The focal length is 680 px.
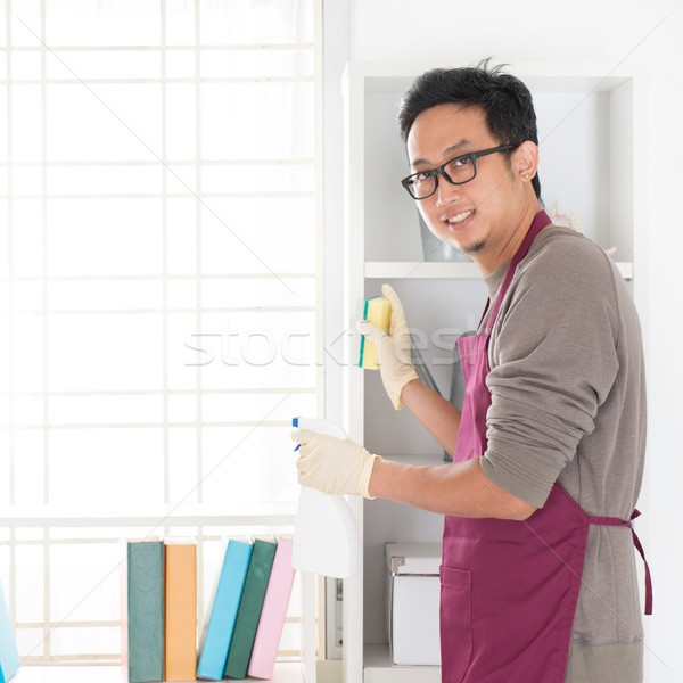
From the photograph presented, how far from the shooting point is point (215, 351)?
1719mm

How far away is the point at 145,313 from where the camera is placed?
172cm

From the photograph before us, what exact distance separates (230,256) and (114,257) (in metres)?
0.29

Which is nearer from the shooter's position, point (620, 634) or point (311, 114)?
point (620, 634)

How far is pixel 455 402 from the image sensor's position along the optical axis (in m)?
1.46

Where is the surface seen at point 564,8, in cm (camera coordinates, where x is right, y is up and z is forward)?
(55, 82, 167)

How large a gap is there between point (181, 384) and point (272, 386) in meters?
0.23

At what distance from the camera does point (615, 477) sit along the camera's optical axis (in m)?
0.97

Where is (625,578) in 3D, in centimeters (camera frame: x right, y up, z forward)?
(41, -34, 98)

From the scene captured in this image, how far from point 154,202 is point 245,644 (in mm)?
1061

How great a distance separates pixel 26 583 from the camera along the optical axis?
1714mm

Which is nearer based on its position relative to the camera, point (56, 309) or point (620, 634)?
point (620, 634)

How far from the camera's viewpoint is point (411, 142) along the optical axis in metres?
1.15

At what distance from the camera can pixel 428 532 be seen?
65.2 inches

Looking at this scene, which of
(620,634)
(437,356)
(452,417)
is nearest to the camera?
(620,634)

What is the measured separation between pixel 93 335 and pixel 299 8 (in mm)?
961

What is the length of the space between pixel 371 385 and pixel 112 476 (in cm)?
69

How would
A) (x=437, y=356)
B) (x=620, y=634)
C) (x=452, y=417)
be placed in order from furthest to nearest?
(x=437, y=356)
(x=452, y=417)
(x=620, y=634)

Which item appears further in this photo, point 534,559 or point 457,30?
point 457,30

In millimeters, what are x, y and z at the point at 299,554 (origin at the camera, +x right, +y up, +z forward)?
(-76, -389, 1236)

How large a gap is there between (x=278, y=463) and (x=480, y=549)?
30.0 inches

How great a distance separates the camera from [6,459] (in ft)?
5.59

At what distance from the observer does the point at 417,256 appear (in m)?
1.65
